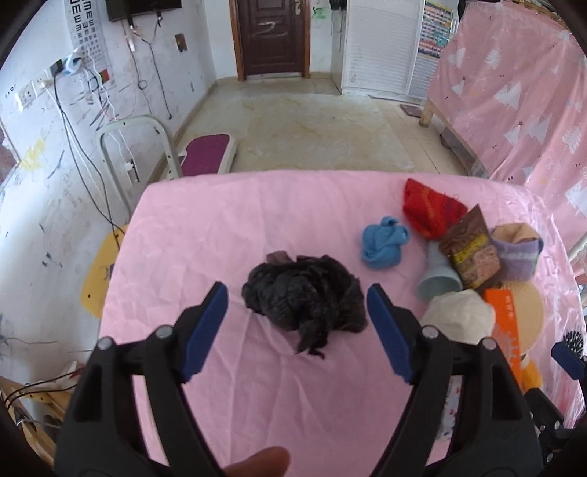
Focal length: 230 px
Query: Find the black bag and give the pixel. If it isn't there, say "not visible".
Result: 306,295
